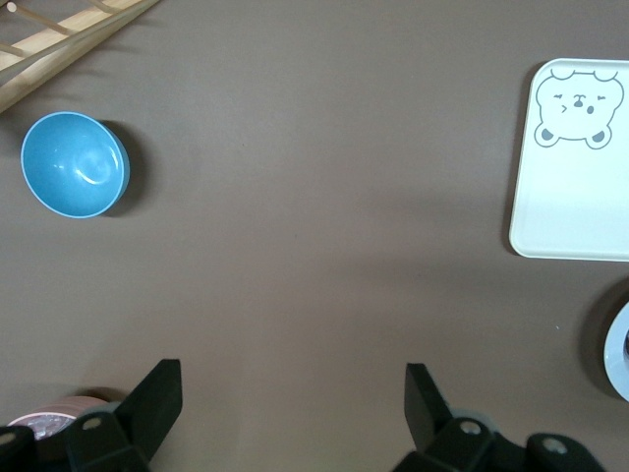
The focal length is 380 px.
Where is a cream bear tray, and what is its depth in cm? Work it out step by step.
Location: (571, 206)
Edge pixels: (569, 59), (569, 258)
Size in pixels = 258 − 59 = 199 px
Physical size ≈ 27.1 cm
Distance = focal length × physical size / size in pixels = 380 × 27.1 / 199 = 51.7 cm
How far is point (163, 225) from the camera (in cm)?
55.5
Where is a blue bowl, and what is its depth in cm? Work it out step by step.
Location: (75, 161)
Edge pixels: (38, 199), (107, 130)
Size in pixels = √((107 − 38)² + (199 − 130)²) = 98 px
Physical size ≈ 12.9 cm
Distance = focal length × physical size / size in pixels = 380 × 12.9 / 98 = 50.0 cm
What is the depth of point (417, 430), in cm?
13.1
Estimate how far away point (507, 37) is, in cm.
49.7
